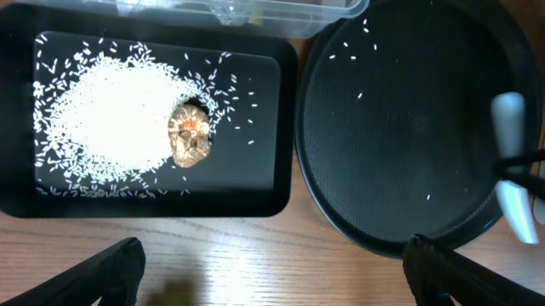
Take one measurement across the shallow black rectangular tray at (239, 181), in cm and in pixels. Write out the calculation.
Real size ≈ 19.4 cm
Opposite edges: (149, 22), (149, 216)
Size in the image = 216 − 22 = 194 px
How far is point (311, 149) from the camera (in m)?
0.336
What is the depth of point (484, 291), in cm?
6.1
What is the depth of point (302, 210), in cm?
34.4
